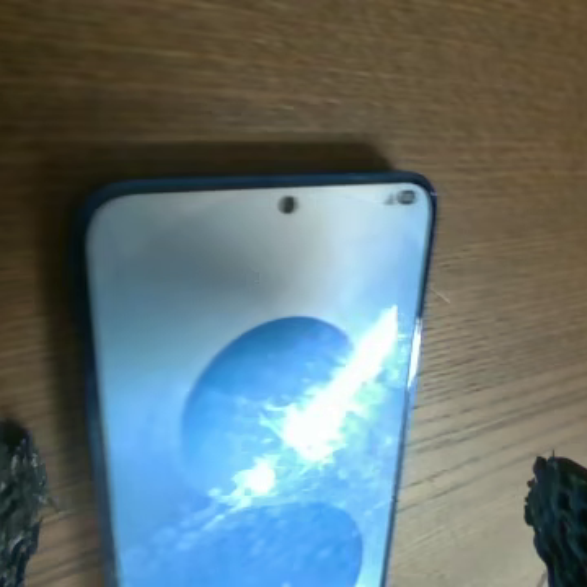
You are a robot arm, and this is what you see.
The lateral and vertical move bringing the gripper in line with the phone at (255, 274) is 0.3 in left and 1.3 in up.
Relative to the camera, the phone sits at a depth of 3.9 in.
